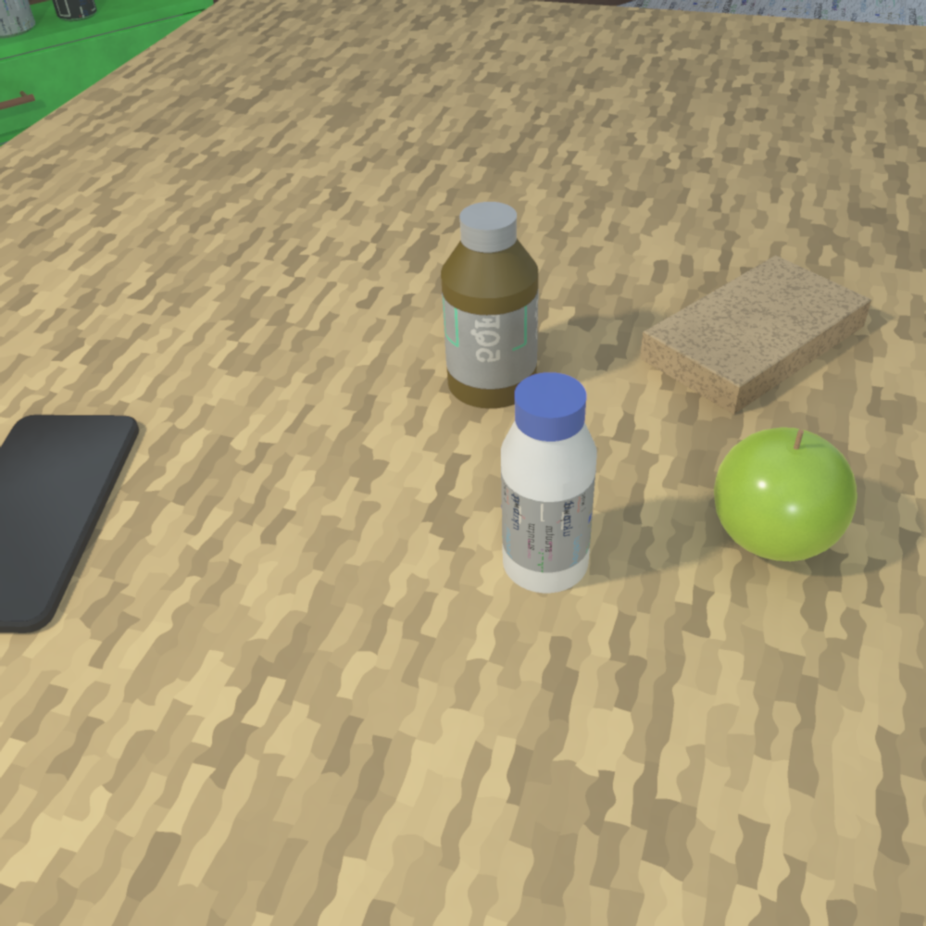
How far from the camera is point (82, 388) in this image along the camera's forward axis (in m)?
0.582

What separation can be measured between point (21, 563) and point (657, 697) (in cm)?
31.2

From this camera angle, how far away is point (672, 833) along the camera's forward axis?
1.192 ft

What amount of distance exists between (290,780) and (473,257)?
0.274 metres

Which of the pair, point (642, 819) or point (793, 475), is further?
point (793, 475)

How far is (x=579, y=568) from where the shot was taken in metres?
0.448

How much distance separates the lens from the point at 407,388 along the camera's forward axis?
0.569m

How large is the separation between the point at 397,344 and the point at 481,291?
0.380ft

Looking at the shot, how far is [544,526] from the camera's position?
1.376 ft

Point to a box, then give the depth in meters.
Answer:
(754, 332), 0.561 meters

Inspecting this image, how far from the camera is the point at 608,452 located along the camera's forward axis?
0.521 meters

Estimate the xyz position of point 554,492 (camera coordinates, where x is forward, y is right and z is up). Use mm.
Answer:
(405, 39, -12)

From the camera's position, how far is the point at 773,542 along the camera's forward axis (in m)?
0.431

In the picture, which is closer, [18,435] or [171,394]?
[18,435]

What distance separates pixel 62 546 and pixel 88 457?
0.217ft

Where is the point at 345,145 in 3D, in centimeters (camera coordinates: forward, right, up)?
(81.7, -10.1, 27.4)

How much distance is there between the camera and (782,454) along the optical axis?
429 millimetres

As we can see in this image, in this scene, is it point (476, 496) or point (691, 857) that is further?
point (476, 496)
